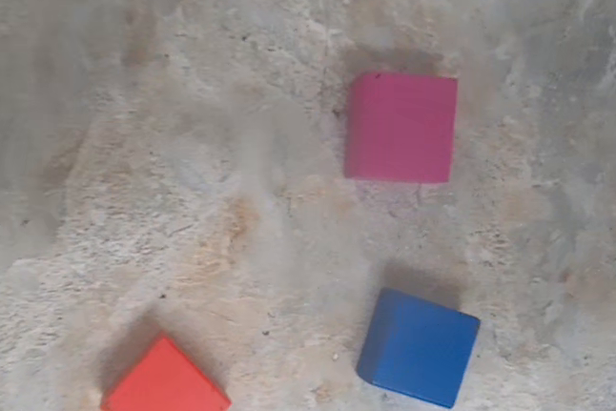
- A tray lid slides in from the camera's right side. Which is hidden first: the red cube at column 168, row 403 or the magenta cube at column 403, row 109?
- The magenta cube.
- To keep a tool well away from the magenta cube at column 403, row 109, on which side of the red cube at column 168, row 403 should it wait, right or left in the image?
- Left.
- If the photo is trimmed a little at a time from the bottom, which of the red cube at column 168, row 403 or the magenta cube at column 403, row 109 gets cut off first?
- The red cube.
